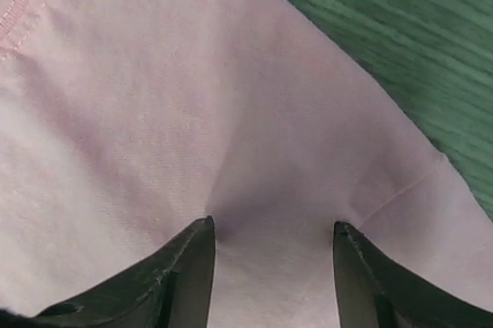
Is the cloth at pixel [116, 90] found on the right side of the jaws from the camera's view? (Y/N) N.
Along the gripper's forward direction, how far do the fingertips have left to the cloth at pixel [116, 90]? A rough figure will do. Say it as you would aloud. One inch.
